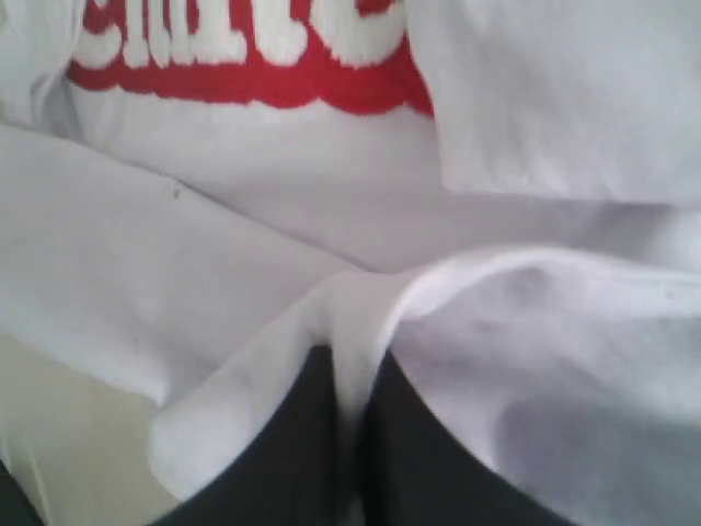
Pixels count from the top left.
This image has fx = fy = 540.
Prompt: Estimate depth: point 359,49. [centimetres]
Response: 15.8 cm

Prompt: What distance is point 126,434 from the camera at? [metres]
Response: 0.335 m

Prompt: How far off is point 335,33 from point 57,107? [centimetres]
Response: 19.5 cm

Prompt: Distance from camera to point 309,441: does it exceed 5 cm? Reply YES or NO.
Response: YES

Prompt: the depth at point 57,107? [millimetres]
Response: 287 mm

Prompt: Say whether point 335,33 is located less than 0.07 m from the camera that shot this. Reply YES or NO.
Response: NO

